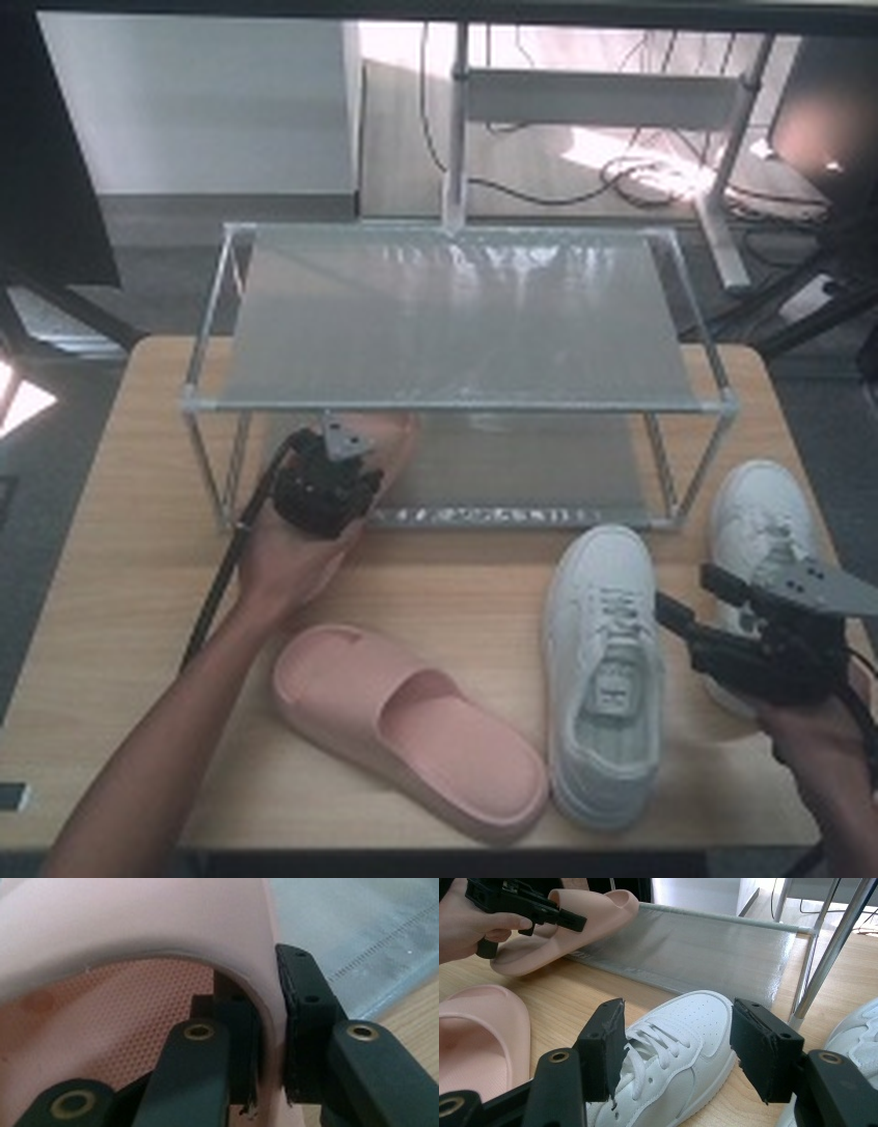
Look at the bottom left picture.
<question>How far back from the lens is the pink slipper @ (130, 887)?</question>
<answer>3.6 inches</answer>
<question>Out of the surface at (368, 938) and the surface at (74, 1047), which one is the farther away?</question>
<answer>the surface at (368, 938)</answer>
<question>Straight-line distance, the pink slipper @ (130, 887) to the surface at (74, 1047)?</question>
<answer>3.0 inches</answer>
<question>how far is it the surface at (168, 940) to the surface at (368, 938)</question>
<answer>5.8 inches</answer>
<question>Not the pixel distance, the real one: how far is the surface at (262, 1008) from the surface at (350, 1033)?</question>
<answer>0.8 inches</answer>
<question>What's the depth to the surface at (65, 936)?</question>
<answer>3.3 inches</answer>
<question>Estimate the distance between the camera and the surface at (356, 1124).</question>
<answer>2.8 inches</answer>
